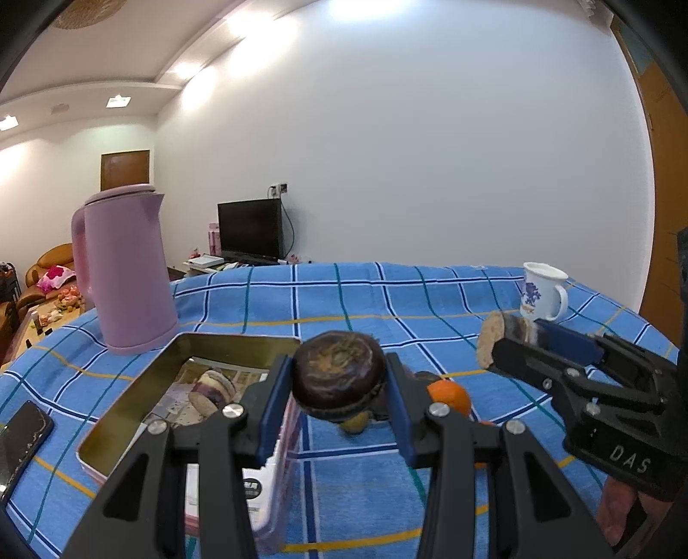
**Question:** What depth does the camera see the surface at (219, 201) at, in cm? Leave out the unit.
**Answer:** 232.6

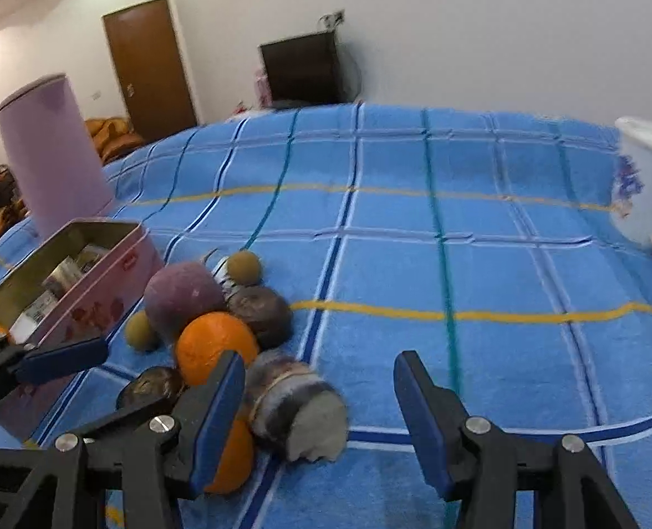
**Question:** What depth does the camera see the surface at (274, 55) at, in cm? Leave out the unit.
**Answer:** 189.3

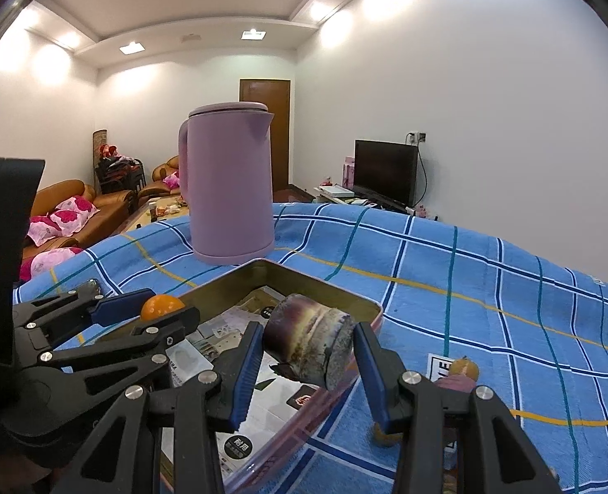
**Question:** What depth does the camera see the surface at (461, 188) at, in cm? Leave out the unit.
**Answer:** 137.0

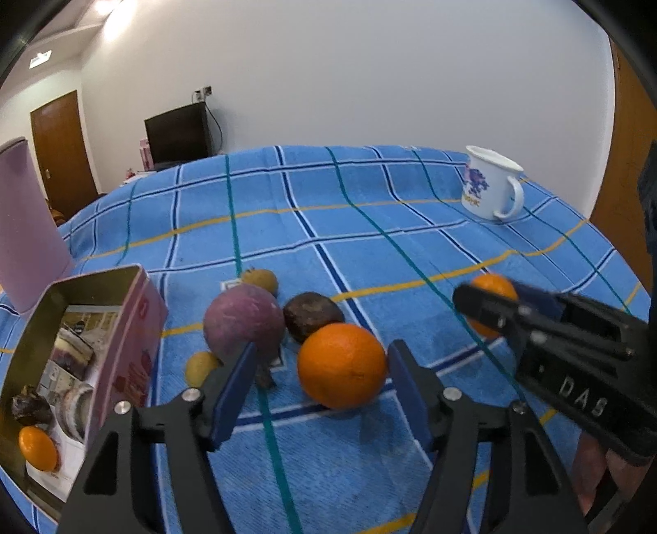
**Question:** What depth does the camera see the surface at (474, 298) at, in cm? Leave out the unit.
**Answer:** 11.7

